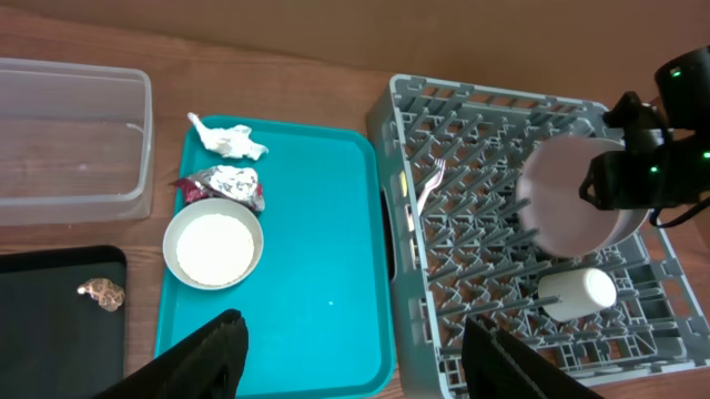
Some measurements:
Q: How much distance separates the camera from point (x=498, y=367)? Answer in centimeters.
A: 7.5
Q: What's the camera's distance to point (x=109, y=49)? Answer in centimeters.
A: 57.7
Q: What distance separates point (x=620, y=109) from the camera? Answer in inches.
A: 17.0
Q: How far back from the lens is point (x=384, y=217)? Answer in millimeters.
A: 578
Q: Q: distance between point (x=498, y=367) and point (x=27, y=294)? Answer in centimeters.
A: 53.7
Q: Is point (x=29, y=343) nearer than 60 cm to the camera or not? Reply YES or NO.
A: YES
